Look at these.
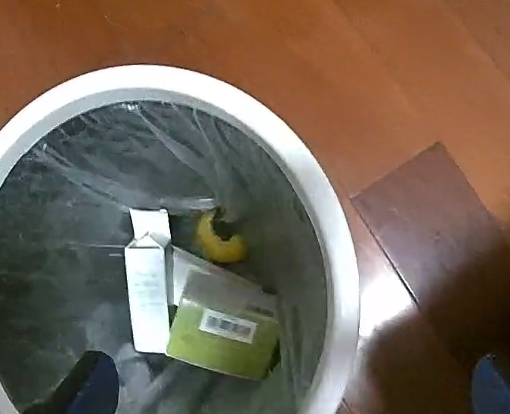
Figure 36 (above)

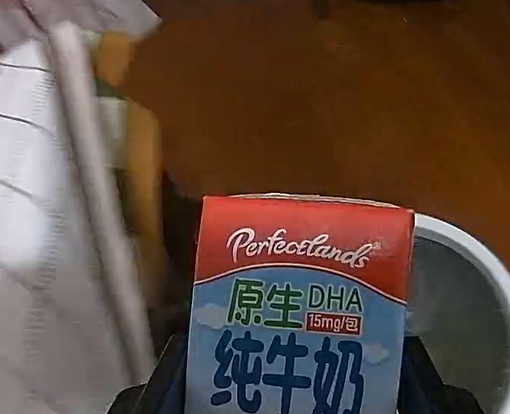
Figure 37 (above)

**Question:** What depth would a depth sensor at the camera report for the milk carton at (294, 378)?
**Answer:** 9.5 centimetres

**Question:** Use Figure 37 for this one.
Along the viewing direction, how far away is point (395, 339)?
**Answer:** 9.3 centimetres

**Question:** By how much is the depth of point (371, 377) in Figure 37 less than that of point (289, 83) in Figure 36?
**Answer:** 40.8 centimetres

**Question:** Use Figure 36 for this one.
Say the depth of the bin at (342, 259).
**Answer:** 20.3 centimetres

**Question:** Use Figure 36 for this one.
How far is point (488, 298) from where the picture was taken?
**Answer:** 43.4 centimetres

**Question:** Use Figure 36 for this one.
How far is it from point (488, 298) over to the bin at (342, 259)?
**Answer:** 31.6 centimetres

